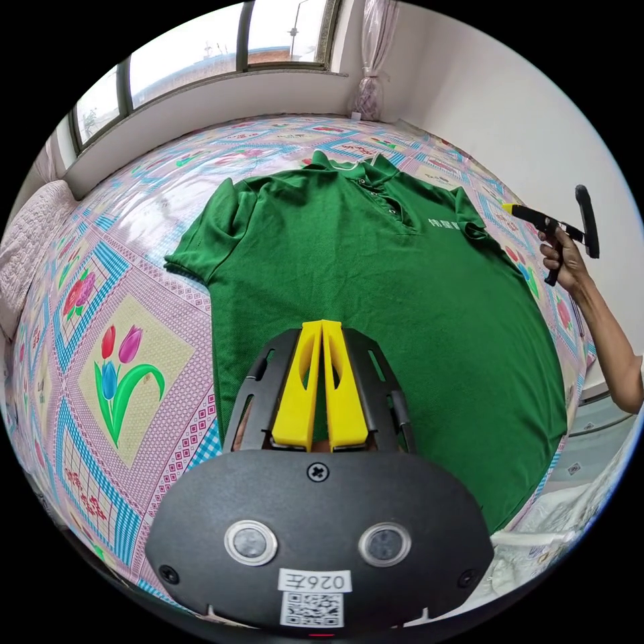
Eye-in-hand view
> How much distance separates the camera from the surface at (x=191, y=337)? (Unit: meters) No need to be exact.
0.22 m.
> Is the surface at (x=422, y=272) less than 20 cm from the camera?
No.
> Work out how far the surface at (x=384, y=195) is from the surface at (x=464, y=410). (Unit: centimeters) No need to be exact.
49 cm.
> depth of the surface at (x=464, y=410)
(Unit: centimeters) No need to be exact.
21 cm.
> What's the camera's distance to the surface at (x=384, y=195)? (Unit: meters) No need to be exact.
0.39 m.
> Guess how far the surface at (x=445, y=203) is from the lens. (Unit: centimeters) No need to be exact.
43 cm.
